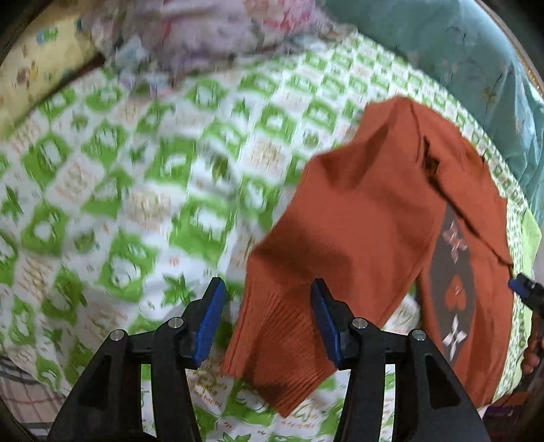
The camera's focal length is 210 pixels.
Could you check if point x=145, y=309 is closer to the camera than 6 centimetres?
A) Yes B) No
-> B
Please report the distance between the lens and point x=132, y=226.
A) 11.8 centimetres B) 17.5 centimetres C) 26.1 centimetres
-> A
Give an estimate of the distance between point x=276, y=408 and point x=145, y=309.
A) 5.0 centimetres B) 10.8 centimetres
-> B
